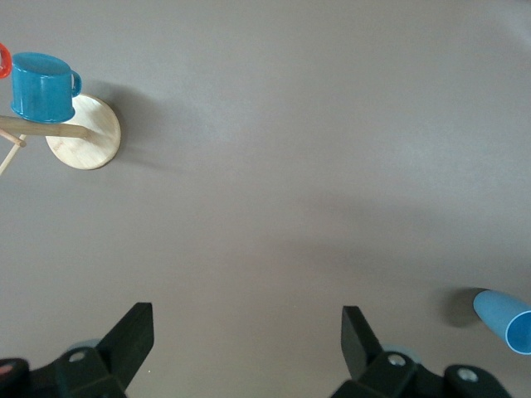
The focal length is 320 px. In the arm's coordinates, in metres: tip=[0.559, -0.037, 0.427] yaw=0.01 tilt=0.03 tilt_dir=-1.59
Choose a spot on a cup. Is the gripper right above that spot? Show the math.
Cup: at (46, 84)
Spot straight below the gripper: (263, 209)
Gap right in the image: about -0.272 m
Gap up in the image: about 0.190 m
Image right, in the arm's axes = (cos(yaw), sin(yaw)) = (cos(0.01), sin(0.01)) = (1.000, 0.010)
Image up, in the arm's axes = (-sin(yaw), cos(yaw)) = (-0.010, 1.000)
Move = gap right * image right + gap up * image up = -0.272 * (1.000, 0.010) + 0.190 * (-0.010, 1.000) = (-0.274, 0.187) m
Target = tip + move = (0.559, -0.037) + (-0.274, 0.187) = (0.285, 0.150) m
Distance to move = sqrt((-0.274)^2 + 0.187^2) = 0.332 m
Lined up (within 0.02 m)? 0.332 >= 0.02, so no
